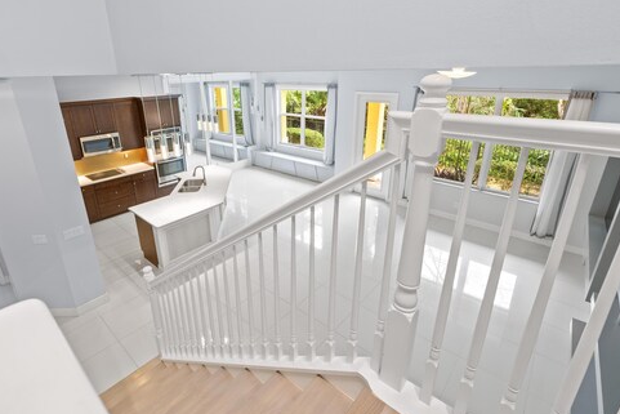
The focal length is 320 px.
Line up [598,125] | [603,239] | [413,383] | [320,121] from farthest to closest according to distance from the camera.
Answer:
[320,121] > [603,239] > [413,383] > [598,125]

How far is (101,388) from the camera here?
117 inches

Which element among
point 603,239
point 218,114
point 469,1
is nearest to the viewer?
point 469,1

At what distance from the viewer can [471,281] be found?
4.55 m

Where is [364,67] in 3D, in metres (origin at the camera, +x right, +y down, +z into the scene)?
(0.22, -0.60, 1.34)

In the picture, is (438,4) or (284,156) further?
(284,156)

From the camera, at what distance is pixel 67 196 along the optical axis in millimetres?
3255

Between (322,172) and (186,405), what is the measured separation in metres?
6.30

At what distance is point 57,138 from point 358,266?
3401mm

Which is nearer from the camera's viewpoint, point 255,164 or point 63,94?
point 63,94

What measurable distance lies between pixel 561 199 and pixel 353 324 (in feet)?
16.9

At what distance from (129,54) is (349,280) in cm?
360

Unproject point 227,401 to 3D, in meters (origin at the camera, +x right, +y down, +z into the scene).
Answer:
(-0.48, 1.09, 1.87)

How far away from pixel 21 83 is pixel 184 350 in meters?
2.88

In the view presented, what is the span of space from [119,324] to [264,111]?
6.38 metres

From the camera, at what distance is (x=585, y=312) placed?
162 inches

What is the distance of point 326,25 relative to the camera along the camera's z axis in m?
1.34

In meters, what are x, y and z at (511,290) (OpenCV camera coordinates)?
(2.54, 1.04, 4.47)

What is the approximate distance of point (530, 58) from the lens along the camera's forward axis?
3.45 ft

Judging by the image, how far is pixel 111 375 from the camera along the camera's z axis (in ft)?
10.3

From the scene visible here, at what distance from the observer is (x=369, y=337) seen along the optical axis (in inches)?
141

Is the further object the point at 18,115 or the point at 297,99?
the point at 297,99

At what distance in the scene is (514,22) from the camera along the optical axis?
3.37ft
